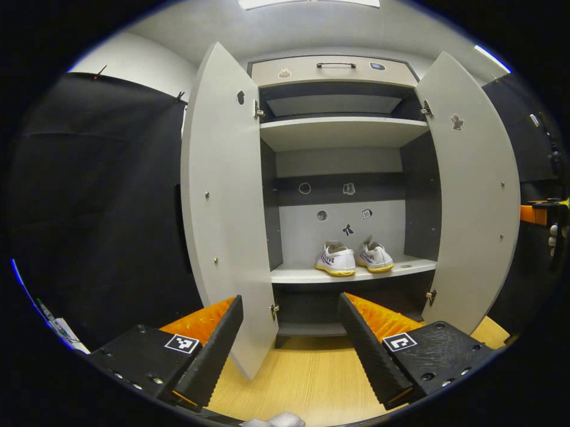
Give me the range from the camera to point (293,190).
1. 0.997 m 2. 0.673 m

2.

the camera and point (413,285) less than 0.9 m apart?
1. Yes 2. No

1.

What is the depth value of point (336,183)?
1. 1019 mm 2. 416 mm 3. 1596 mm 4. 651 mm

4.

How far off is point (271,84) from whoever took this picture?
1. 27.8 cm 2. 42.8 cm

2.

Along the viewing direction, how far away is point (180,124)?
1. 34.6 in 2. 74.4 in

1.

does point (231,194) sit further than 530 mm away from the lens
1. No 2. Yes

1.

